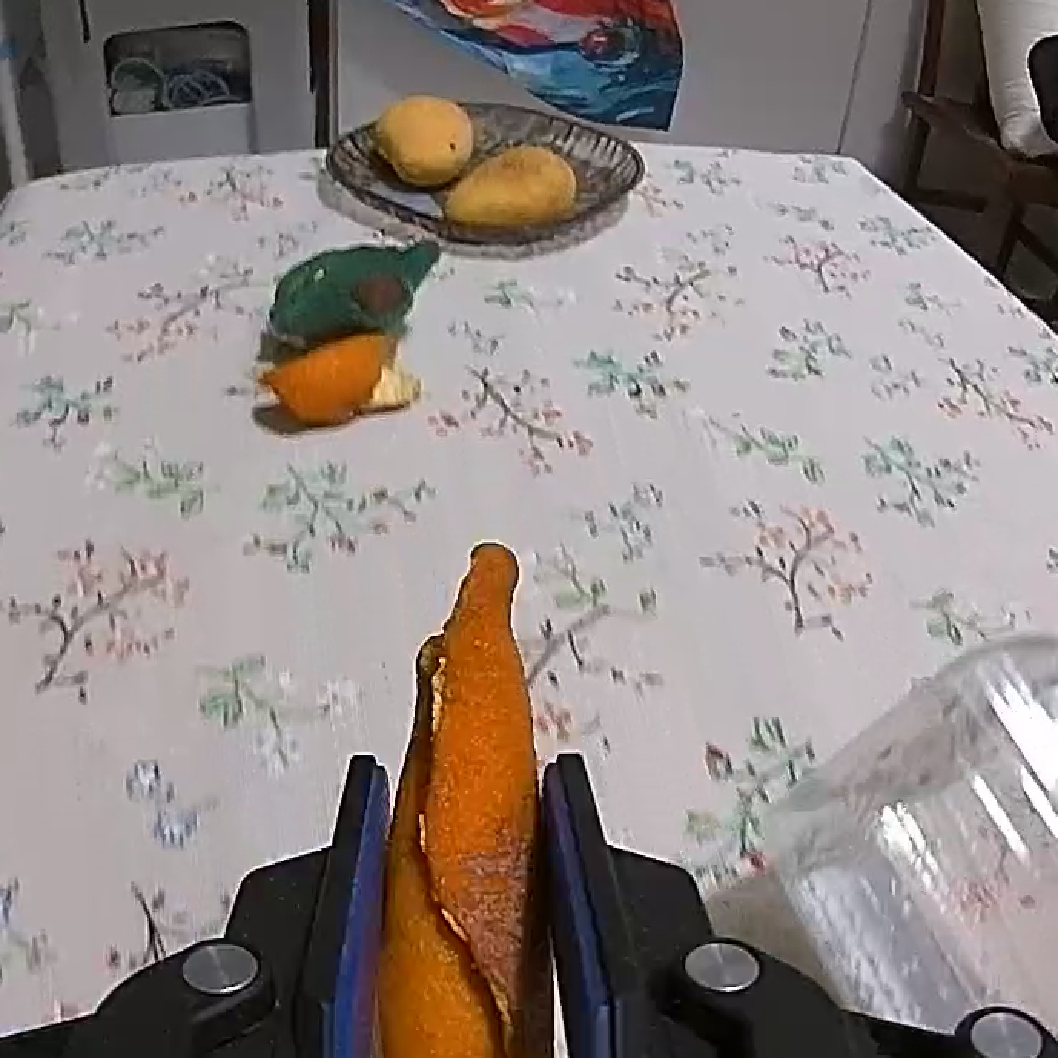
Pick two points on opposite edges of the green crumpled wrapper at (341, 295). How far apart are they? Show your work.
Physical size ≈ 5.2 cm
Edge pixels: (272, 308), (423, 280)
Size in pixels = √((423 − 272)² + (308 − 280)²) = 154 px
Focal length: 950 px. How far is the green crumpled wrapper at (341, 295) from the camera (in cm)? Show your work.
Depth = focal length × physical size ÷ size in pixels = 950 × 5.2 ÷ 154 = 32.1 cm
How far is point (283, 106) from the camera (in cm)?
116.9
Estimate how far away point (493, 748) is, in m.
0.112
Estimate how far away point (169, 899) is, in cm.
18.2
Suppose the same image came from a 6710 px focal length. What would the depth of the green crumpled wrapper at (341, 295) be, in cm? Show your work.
Depth = focal length × physical size ÷ size in pixels = 6710 × 5.2 ÷ 154 = 226.6 cm
